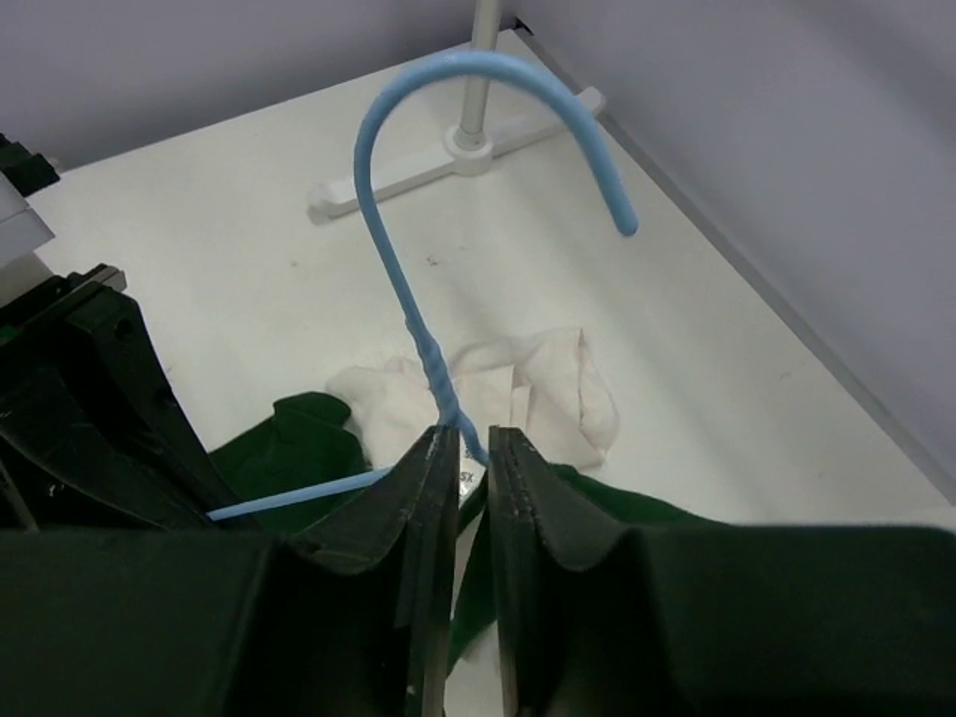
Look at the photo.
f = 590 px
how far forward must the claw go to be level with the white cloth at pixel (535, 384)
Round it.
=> 25 cm
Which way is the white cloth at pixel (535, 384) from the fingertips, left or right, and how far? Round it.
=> 6 cm to the right
